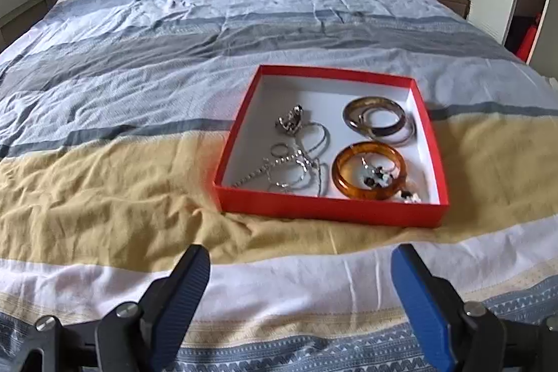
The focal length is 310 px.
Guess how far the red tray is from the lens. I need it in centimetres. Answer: Roughly 28.4 cm.
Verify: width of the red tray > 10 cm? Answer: Yes.
